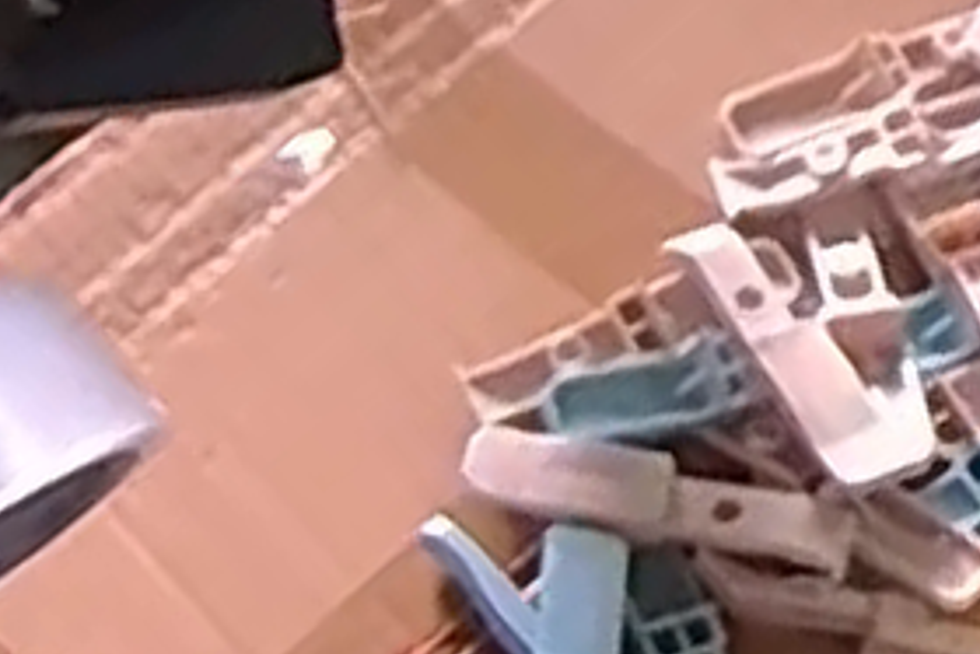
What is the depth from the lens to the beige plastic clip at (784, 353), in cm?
58.0
